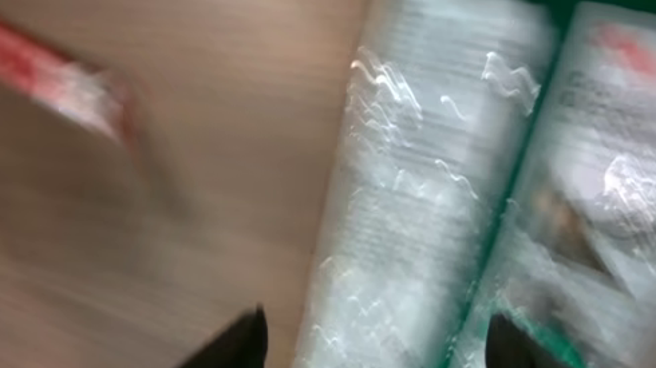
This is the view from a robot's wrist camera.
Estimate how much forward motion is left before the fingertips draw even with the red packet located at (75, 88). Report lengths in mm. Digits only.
162
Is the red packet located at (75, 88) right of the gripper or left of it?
left
